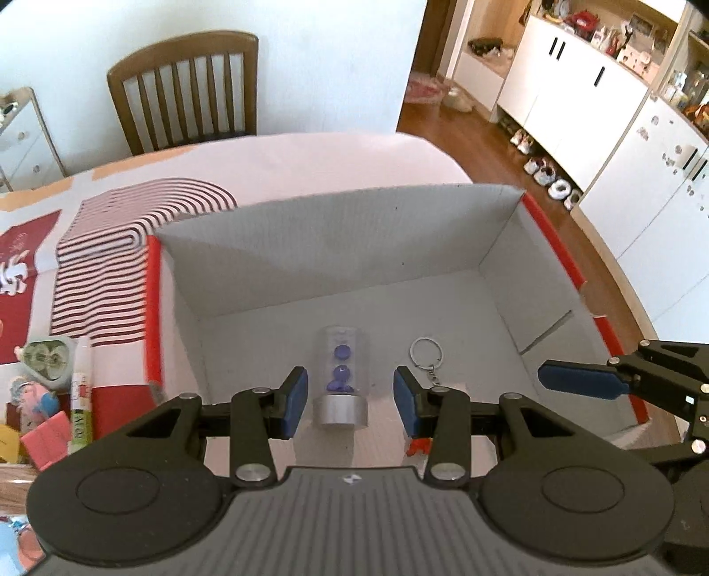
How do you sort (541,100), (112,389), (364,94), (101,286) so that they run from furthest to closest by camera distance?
1. (541,100)
2. (364,94)
3. (101,286)
4. (112,389)

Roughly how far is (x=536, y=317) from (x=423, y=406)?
0.199 meters

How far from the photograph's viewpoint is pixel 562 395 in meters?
0.222

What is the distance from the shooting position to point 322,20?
73.0cm

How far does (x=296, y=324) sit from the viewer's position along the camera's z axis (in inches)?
10.42

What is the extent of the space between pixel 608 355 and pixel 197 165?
0.455 meters

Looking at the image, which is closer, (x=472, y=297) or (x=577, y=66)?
(x=472, y=297)

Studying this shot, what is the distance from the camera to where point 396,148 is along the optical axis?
418 millimetres

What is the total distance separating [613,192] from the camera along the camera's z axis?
1.291 metres

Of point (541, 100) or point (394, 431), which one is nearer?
point (394, 431)

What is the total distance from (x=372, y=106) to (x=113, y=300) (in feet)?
3.635

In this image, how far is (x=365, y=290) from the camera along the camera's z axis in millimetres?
290

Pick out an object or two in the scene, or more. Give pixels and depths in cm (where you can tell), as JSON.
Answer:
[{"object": "pink eraser-like block", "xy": [46, 443]}, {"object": "wooden chair", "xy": [186, 89], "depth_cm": 77.8}, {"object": "white marker", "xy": [81, 399], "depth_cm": 18.5}, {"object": "round desk", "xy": [337, 151], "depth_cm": 39.5}, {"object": "open cardboard box", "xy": [355, 248], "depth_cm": 24.4}, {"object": "heart-shaped green trinket", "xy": [46, 363]}]

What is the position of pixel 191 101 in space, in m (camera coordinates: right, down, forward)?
(-0.494, -0.602, 0.816)

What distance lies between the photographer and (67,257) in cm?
25.4

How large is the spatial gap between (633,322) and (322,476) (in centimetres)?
197.6

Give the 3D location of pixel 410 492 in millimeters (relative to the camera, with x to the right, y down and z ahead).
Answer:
(11, 36, 52)

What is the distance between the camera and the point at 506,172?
5.867 ft
